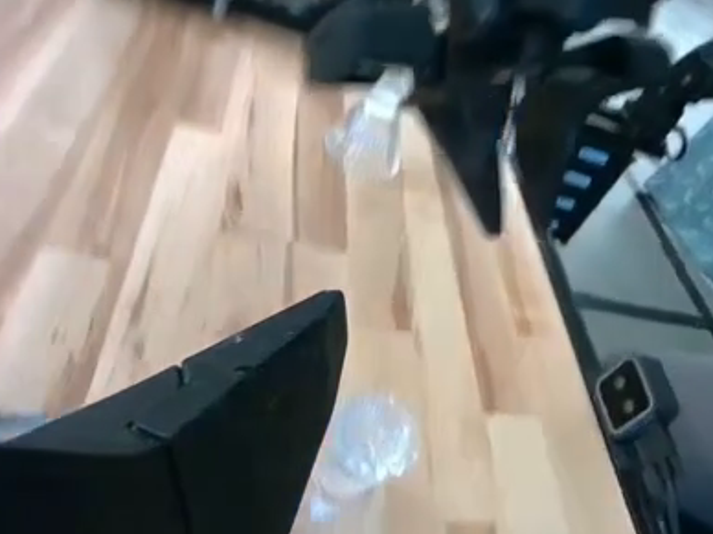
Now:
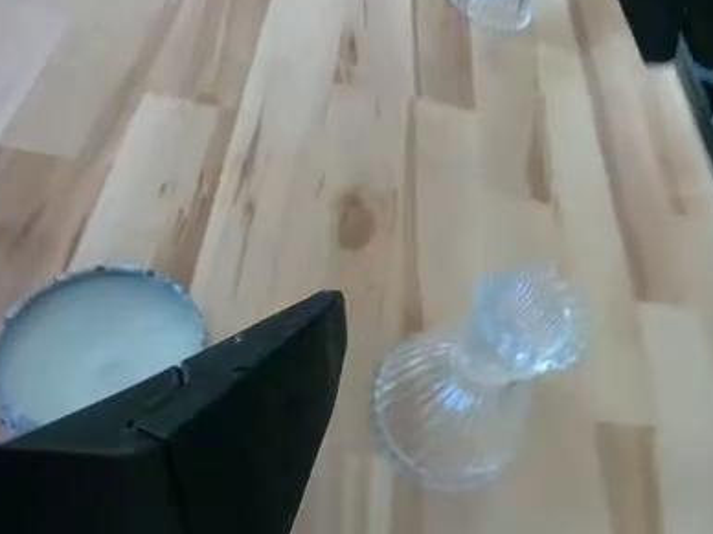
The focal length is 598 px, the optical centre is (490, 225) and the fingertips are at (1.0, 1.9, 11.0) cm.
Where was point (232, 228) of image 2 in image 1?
[120, 368]
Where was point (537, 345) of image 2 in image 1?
[379, 458]
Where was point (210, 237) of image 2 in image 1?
[98, 379]
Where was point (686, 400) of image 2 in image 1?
[527, 499]
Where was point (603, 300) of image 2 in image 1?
[455, 413]
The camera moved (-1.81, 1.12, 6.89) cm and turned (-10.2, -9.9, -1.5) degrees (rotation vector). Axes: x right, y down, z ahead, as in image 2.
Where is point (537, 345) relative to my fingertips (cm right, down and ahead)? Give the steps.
In image 1: (379, 458)
Lens distortion: small
Corrected for the turn = (379, 458) rotated by (10.2, 9.9, 1.5) degrees = (482, 338)
Shift in x = 482 − 537 = -55 px
Pixels from centre = 482 − 490 = -8 px
Depth = (focal length × move right − pixels from centre × move ahead) / shift = (598 × (-1.81) − (-8) × 6.89) / (-55) = (-1082.38 − (-55.12)) / (-55) = -1027.26 / (-55) = 18.7 cm
Right of the camera = (x − centre x) × depth / focal length = (537 − 490) × 18.7 / 598 = 1.5 cm
Down from the camera = (y − centre y) × depth / focal length = (345 − 225) × 18.7 / 598 = 3.8 cm
Offset = (right, down, depth) − fingertips = (1.5, 3.8, 18.7) − (1.0, 1.9, 11.0) = (0.5, 1.9, 7.7) cm
Between the fingers? no
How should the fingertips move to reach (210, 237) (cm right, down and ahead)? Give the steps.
In image 1: (98, 379)
Lens distortion: small, but the parallax is too slight for a reliable depth
Estimated depth ≈ 26.1 cm
Right of the camera = (x − centre x) × depth / focal length = (210 − 490) × 26.1 / 598 = -12.2 cm
Down from the camera = (y − centre y) × depth / focal length = (237 − 225) × 26.1 / 598 = 0.5 cm
Offset = (right, down, depth) − fingertips = (-12.2, 0.5, 26.1) − (1.0, 1.9, 11.0) = (-13.2, -1.4, 15.1) cm
Between the fingers? no
